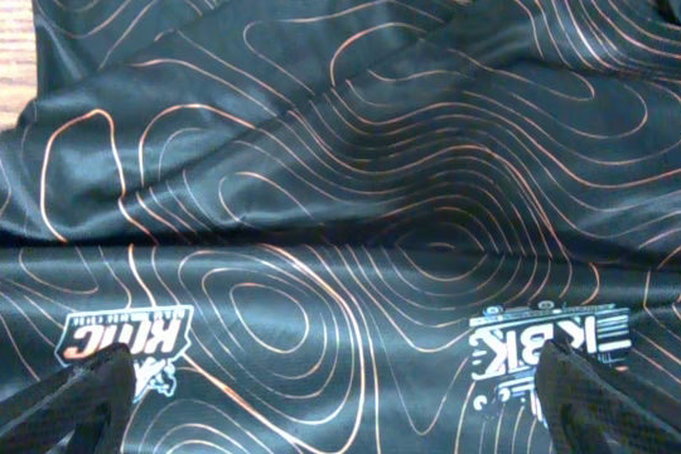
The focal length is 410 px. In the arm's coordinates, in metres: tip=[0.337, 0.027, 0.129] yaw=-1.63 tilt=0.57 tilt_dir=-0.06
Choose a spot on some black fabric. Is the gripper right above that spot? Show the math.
Black fabric: at (344, 172)
Going straight down, the gripper lands at: (332, 322)
Gap right in the image ≈ 0.007 m
Gap up in the image ≈ 0.087 m
Image right, in the arm's axes = (cos(yaw), sin(yaw)) = (cos(-1.63), sin(-1.63)) = (-0.059, -0.998)
Image up, in the arm's axes = (-sin(yaw), cos(yaw)) = (0.998, -0.059)
Move = gap right * image right + gap up * image up = 0.007 * (-0.059, -0.998) + 0.087 * (0.998, -0.059) = (0.086, -0.012) m
Target = tip + move = (0.337, 0.027) + (0.086, -0.012) = (0.423, 0.015) m
Distance to move = sqrt(0.086^2 + (-0.012)^2) = 0.087 m
Lined up (within 0.02 m)? 0.087 >= 0.02, so no
